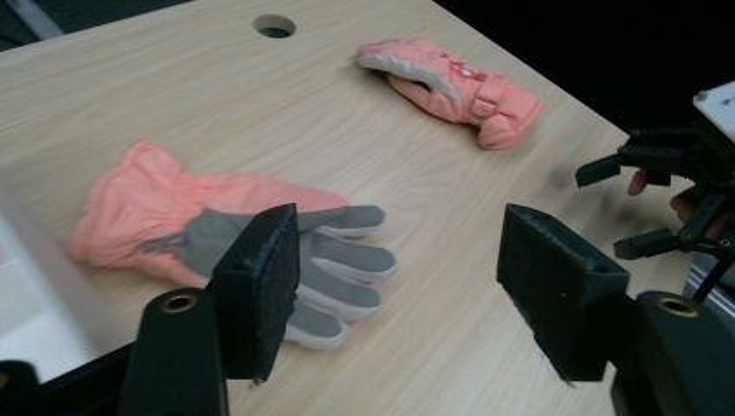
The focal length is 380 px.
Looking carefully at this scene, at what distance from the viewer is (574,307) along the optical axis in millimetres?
73

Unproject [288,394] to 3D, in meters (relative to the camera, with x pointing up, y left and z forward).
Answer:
(-0.120, 0.051, 0.242)

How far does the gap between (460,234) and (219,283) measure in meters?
0.29

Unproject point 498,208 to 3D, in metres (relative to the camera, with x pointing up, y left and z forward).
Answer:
(0.000, -0.128, 0.368)

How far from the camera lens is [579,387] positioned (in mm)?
287

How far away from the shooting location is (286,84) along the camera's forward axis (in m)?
0.40

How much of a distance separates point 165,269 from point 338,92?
0.838ft

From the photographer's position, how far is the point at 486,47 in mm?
528

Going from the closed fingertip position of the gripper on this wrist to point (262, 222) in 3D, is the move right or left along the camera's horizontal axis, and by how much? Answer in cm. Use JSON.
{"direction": "left", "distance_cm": 3.4}

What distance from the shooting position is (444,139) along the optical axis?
406 mm

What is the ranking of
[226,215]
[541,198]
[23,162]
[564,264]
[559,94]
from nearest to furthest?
[564,264]
[226,215]
[23,162]
[541,198]
[559,94]

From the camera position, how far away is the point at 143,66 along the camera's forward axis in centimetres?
36.7

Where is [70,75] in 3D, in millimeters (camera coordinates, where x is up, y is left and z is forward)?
(122, 273, 342)

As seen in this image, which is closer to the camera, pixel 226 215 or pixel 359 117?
pixel 226 215

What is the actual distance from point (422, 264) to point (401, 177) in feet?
0.30

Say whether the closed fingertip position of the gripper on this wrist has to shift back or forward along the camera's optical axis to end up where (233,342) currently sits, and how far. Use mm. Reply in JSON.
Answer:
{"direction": "back", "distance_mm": 42}

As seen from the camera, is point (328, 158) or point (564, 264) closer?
point (564, 264)

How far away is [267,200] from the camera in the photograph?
26.2 centimetres

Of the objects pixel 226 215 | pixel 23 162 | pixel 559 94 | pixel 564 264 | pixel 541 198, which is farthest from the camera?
pixel 559 94

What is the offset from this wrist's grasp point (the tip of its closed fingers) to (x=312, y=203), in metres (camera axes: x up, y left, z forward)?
(0.011, 0.048, 0.148)

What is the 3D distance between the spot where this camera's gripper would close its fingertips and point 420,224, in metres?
0.23

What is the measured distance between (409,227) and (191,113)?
228 millimetres

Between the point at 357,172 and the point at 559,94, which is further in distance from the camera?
the point at 559,94

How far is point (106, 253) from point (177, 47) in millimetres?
250

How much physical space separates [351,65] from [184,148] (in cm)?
21.3

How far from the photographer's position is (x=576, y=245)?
0.08 meters

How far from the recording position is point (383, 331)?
10.93 inches
